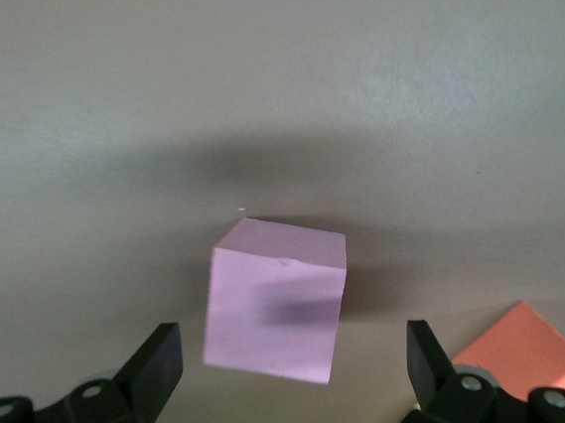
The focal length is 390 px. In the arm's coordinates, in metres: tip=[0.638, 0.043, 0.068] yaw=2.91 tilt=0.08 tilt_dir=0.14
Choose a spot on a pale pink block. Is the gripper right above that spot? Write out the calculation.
Pale pink block: pixel (279, 274)
Spot straight below the gripper: (298, 311)
Offset right in the image ≈ -0.008 m
Offset up in the image ≈ 0.018 m
Image right, in the arm's axes = (cos(yaw), sin(yaw)) = (cos(2.91), sin(2.91)) = (-0.973, 0.230)
Image up, in the arm's axes = (-sin(yaw), cos(yaw)) = (-0.230, -0.973)
Move = offset right × image right + offset up × image up = -0.008 × (-0.973, 0.230) + 0.018 × (-0.230, -0.973) = (0.004, -0.019) m
New position = tip + move = (0.638, 0.043) + (0.004, -0.019) = (0.642, 0.024) m
Length of the move = √(0.004² + (-0.019)²) = 0.019 m
Lined up (within 0.02 m)? 0.019 < 0.02, so yes
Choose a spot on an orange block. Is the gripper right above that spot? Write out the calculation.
Orange block: pixel (521, 349)
Spot straight below the gripper: (298, 311)
Offset right in the image ≈ 0.115 m
Offset up in the image ≈ -0.035 m
Image right, in the arm's axes = (cos(yaw), sin(yaw)) = (cos(2.91), sin(2.91)) = (-0.973, 0.230)
Image up, in the arm's axes = (-sin(yaw), cos(yaw)) = (-0.230, -0.973)
Move = offset right × image right + offset up × image up = 0.115 × (-0.973, 0.230) + (-0.035) × (-0.230, -0.973) = (-0.104, 0.061) m
New position = tip + move = (0.638, 0.043) + (-0.104, 0.061) = (0.534, 0.104) m
Length of the move = √((-0.104)² + 0.061²) = 0.121 m
Lined up (within 0.02 m)? 0.121 ≥ 0.02, so no
